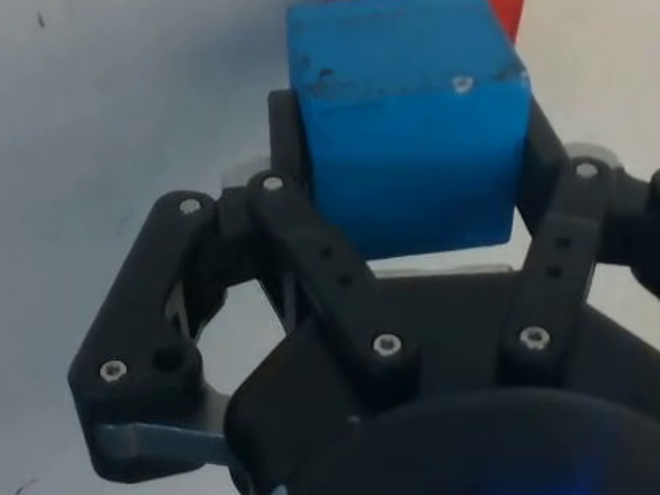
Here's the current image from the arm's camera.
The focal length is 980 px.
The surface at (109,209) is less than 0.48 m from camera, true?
Yep.
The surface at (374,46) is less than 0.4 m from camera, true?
Yep.
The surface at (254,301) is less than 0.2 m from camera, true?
Nope.
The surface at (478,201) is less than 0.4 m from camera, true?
Yep.
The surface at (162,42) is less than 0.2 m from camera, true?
Nope.
